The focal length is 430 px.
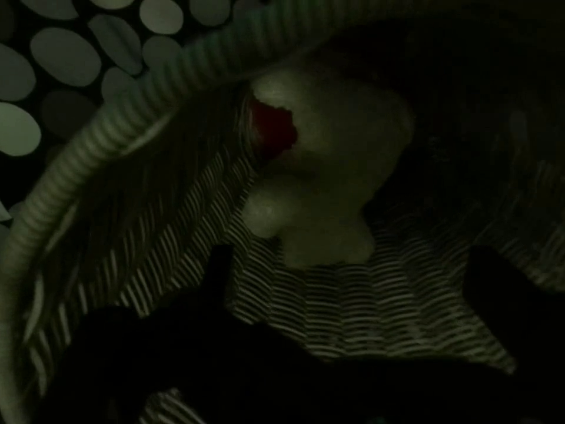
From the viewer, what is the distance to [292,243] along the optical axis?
0.322m

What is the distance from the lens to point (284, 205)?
31.1cm

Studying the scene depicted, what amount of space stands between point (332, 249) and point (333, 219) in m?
0.023

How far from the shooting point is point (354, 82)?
11.27 inches

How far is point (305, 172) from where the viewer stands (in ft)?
1.036

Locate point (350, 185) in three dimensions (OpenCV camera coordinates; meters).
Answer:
(0.050, -0.020, 0.318)

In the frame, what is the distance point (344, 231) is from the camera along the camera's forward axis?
1.066ft

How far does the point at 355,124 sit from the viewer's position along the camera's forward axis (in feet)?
0.962

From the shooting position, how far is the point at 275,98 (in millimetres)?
289

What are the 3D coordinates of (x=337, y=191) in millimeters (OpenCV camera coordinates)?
(40, -15, 319)

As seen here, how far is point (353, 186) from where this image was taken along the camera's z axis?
31.9 centimetres

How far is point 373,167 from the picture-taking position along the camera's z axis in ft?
1.025

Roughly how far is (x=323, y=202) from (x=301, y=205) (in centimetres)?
1.8

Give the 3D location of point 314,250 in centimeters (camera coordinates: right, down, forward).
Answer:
(2.4, 2.9, 32.4)
